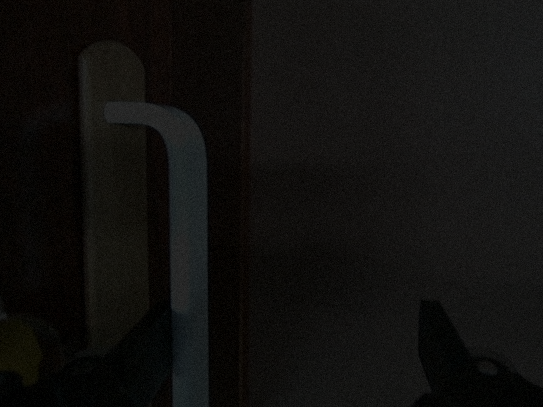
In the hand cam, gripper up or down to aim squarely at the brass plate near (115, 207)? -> Up
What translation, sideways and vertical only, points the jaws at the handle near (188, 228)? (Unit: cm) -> 3.5cm left; 4.5cm up
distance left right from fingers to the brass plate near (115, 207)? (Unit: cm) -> 6.8cm left
